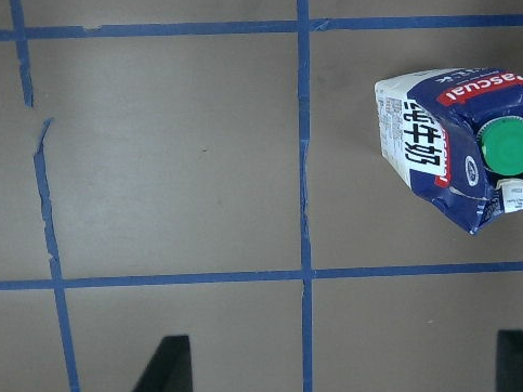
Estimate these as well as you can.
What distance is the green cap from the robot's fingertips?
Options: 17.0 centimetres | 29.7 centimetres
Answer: 17.0 centimetres
